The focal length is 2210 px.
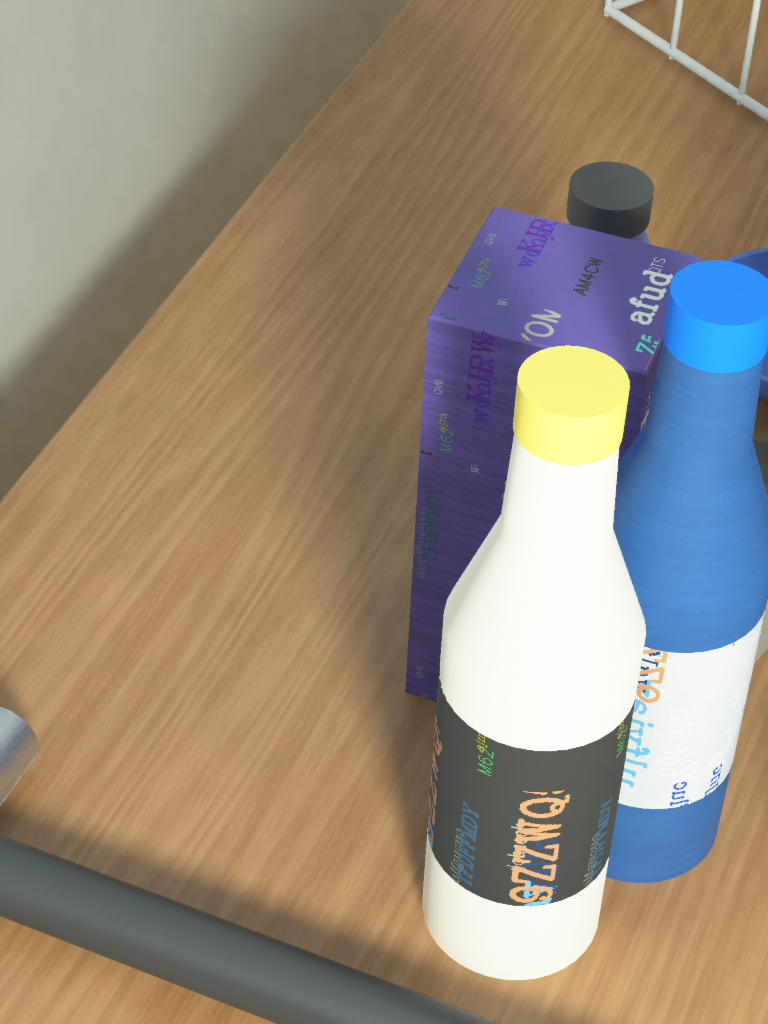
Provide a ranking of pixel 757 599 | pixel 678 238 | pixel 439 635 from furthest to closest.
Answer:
pixel 678 238 → pixel 439 635 → pixel 757 599

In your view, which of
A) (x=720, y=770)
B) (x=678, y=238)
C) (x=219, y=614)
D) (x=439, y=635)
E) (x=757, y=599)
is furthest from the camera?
(x=678, y=238)

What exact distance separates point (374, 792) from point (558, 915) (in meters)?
0.10

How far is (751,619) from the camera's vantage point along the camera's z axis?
683mm

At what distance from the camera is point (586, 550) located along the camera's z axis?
24.23 inches

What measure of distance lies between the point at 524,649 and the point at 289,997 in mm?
148

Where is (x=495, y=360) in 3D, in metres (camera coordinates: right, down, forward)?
(0.035, -0.048, 0.699)

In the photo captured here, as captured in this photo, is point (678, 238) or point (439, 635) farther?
point (678, 238)

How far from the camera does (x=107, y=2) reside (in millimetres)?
1030

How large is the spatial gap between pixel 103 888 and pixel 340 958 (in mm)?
82

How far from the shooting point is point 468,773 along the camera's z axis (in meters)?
0.67

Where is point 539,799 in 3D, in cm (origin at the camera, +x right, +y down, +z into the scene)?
(4.7, 8.6, 66.4)

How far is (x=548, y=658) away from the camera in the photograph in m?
0.63

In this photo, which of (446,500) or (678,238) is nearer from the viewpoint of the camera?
(446,500)

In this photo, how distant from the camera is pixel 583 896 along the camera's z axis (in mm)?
709

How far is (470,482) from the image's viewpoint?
0.74 meters

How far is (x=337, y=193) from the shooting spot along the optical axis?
3.445 feet

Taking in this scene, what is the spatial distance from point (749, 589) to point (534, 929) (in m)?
0.13

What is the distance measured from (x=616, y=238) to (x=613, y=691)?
0.17 m

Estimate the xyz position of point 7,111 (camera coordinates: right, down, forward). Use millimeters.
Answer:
(-165, -175, 970)

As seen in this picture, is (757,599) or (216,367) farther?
(216,367)

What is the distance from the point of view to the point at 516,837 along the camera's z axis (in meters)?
0.68

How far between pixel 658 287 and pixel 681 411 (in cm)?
8.8
